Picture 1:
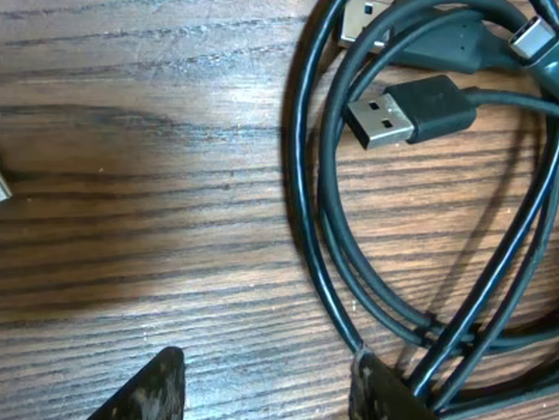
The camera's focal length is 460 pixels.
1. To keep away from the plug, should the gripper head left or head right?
left
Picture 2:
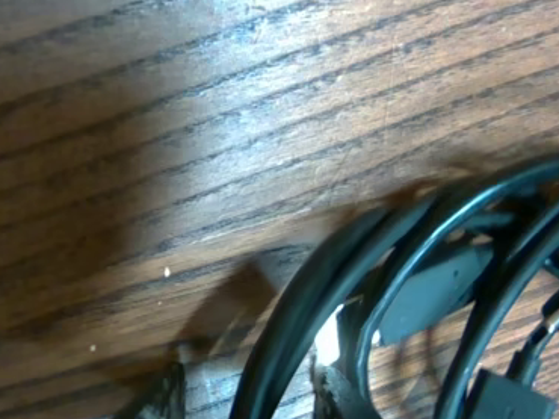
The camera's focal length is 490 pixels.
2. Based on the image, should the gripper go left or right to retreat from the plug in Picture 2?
left
